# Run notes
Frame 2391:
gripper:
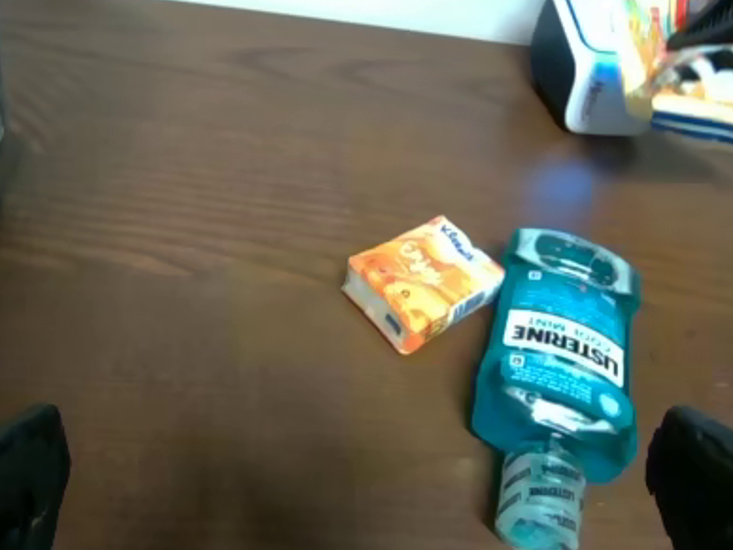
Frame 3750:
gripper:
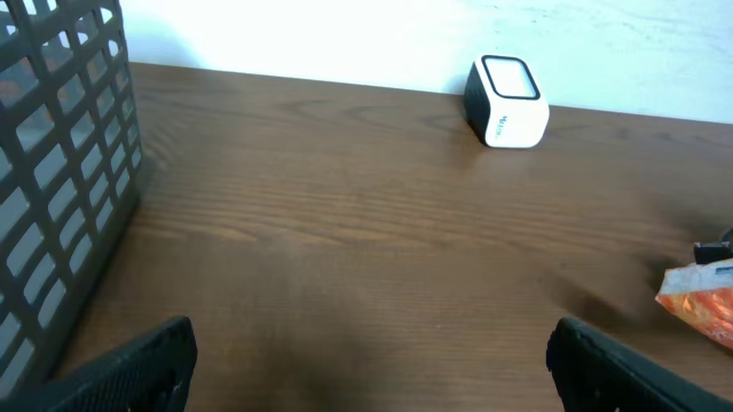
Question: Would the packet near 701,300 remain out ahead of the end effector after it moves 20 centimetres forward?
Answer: no

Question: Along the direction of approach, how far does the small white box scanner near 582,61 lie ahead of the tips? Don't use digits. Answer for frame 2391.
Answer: forty-one centimetres

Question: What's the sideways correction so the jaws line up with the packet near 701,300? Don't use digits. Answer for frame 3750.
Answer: twenty-three centimetres to the right

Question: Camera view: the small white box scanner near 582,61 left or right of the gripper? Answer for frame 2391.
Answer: right

